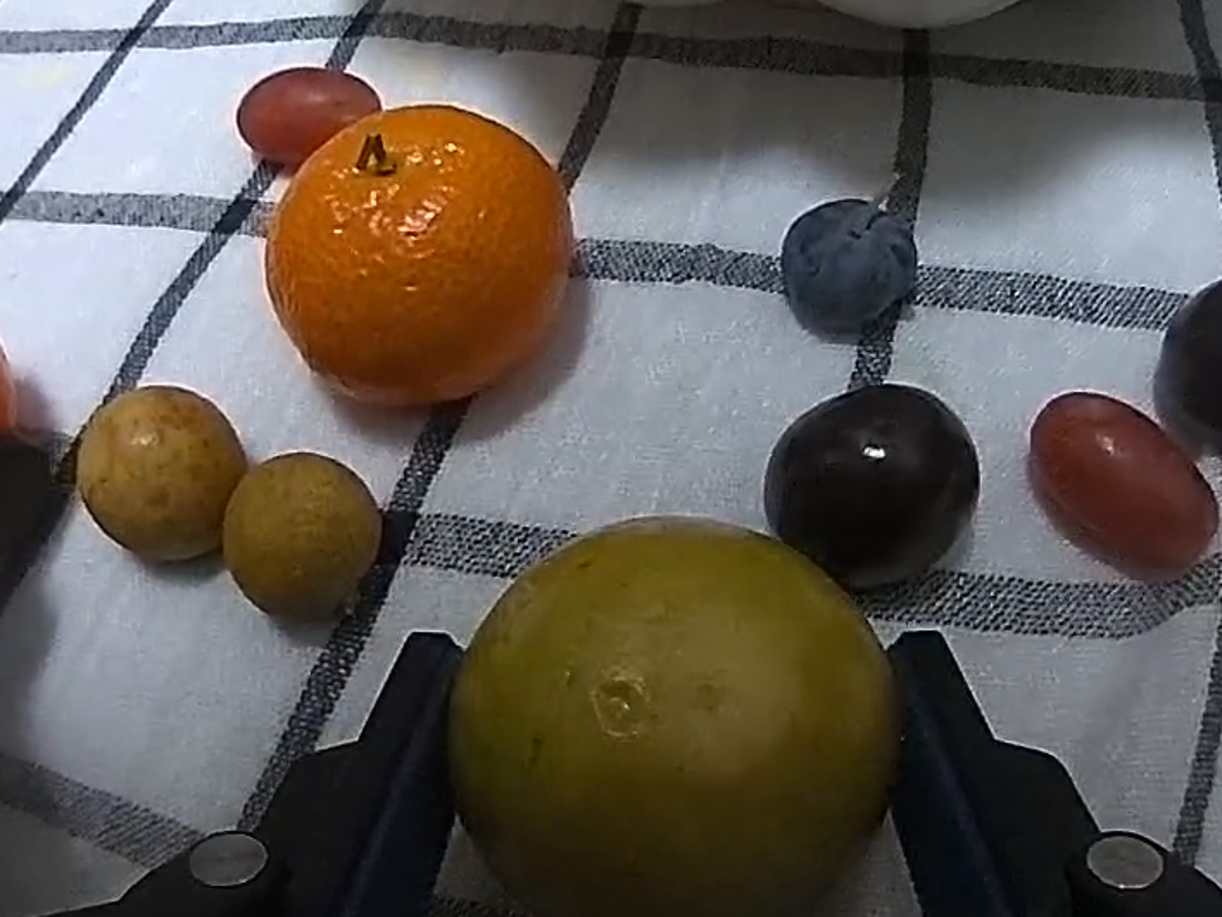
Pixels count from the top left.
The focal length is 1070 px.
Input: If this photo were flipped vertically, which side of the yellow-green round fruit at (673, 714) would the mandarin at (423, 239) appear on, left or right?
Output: left
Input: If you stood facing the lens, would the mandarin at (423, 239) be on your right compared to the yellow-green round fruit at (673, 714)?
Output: yes
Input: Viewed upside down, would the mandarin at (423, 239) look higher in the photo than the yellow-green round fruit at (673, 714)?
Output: no
